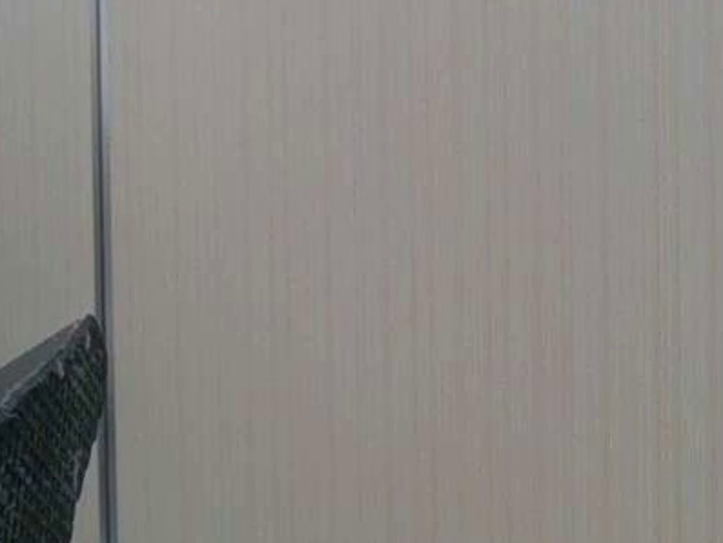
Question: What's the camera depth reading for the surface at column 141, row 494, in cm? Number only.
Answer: 107.4

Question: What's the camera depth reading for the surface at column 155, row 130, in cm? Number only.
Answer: 103.1

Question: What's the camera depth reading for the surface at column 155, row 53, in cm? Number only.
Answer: 102.4

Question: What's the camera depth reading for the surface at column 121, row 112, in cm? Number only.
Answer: 104.9

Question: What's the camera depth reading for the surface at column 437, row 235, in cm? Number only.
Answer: 90.2

